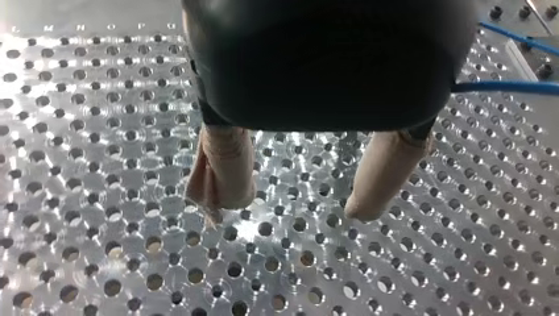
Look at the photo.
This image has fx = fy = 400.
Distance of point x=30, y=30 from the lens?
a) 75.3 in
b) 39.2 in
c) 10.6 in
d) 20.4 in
c)
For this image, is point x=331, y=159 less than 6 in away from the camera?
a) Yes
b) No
b)
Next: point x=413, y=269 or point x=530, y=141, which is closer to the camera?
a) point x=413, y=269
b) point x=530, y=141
a)
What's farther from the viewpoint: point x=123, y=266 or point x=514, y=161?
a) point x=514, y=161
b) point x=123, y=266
a)
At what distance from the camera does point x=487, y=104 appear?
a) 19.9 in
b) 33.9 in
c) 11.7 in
c)
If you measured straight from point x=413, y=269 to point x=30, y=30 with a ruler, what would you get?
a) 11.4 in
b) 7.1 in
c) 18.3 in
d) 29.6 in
a)
